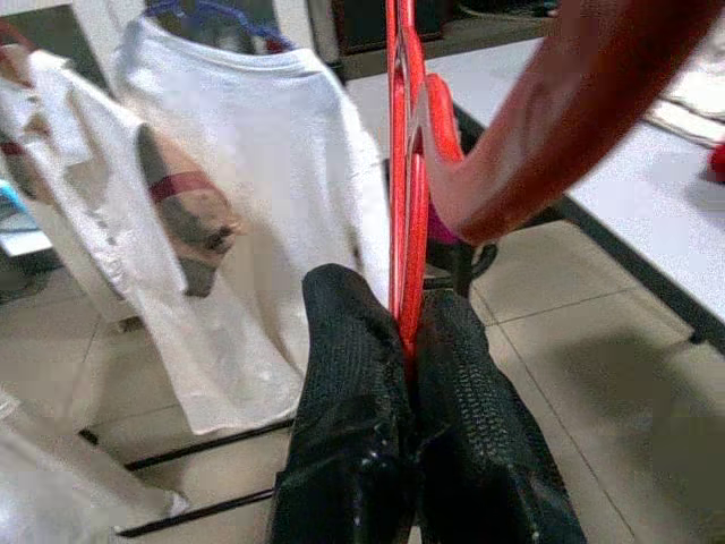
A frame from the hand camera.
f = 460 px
Input: If I'm looking through this camera, how far away is the point at (42, 152)?
A: 0.51m
B: 1.11m
Output: A: 0.51m
Input: If I'm looking through this camera, how far away is the point at (570, 424)?
A: 0.95m
B: 0.62m
Output: A: 0.95m
Input: If I'm looking through this camera, how far away is the point at (404, 381)?
A: 0.15m
B: 0.07m
Output: B: 0.07m
Input: If I'm looking through this camera, how far away is the point at (104, 195)?
A: 0.13m
B: 0.50m
C: 0.06m
D: 0.25m
Output: B: 0.50m
Input: If I'm looking through this camera, how far away is the point at (594, 492)?
A: 1.52m
B: 0.85m
Output: B: 0.85m
Input: If I'm looking through this camera, how far away is the point at (129, 257)?
A: 1.07m
B: 0.56m
Output: B: 0.56m
